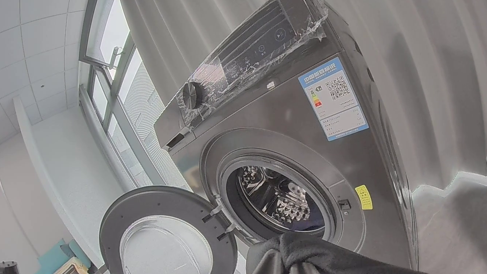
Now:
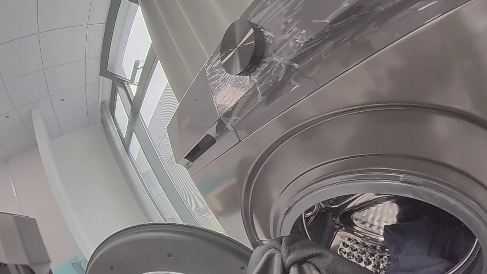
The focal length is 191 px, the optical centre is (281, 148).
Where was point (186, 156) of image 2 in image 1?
[167, 144]
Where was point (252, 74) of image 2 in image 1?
[197, 108]
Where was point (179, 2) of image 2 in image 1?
[156, 2]
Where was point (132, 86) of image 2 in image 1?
[111, 70]
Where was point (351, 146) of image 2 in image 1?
[242, 143]
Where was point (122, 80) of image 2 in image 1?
[100, 65]
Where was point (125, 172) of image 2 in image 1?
[105, 153]
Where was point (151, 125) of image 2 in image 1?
[127, 104]
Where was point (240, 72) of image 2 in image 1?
[192, 108]
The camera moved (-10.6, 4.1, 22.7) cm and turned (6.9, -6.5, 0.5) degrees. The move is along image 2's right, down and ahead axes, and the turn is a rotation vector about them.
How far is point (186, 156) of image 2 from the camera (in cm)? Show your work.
In image 1: (167, 144)
Lens distortion: too large to triangulate
Estimated depth ≈ 34.0 cm
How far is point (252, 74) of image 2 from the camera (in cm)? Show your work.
In image 1: (197, 108)
Lens distortion: too large to triangulate
Estimated depth ≈ 19.1 cm
